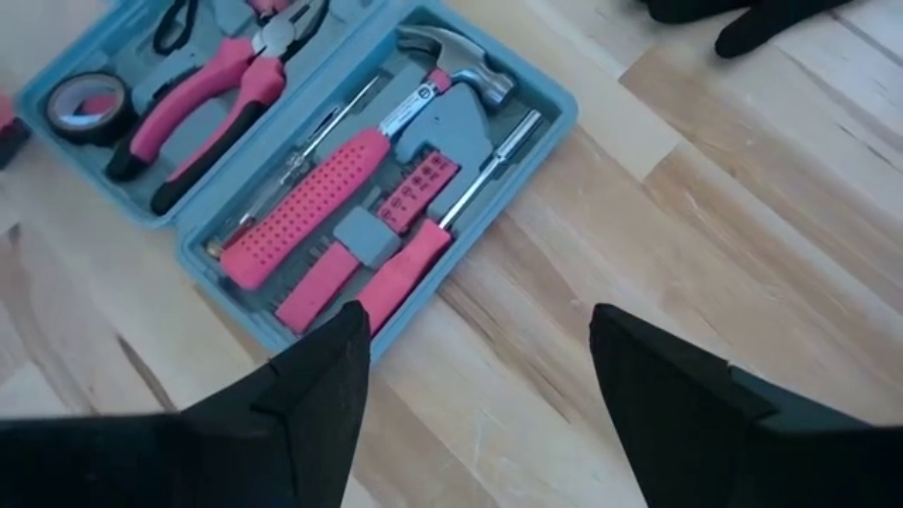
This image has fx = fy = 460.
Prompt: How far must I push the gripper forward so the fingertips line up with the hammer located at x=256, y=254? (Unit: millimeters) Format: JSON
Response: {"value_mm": 120}

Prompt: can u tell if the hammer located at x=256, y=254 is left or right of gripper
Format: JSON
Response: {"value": "left"}

